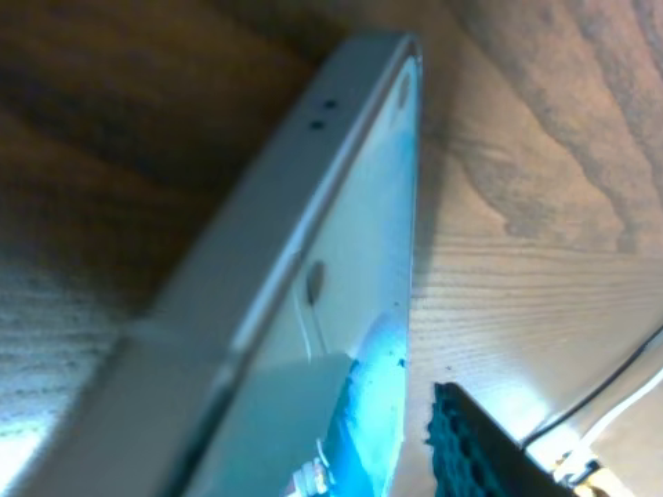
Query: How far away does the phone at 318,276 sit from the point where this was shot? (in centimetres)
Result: 5.9
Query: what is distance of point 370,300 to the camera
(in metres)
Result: 0.076
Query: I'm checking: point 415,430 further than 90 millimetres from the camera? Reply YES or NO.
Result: YES
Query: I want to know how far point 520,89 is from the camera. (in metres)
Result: 0.076
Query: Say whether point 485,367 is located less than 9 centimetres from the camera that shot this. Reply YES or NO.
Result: NO
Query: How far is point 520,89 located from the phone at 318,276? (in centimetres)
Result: 4.9
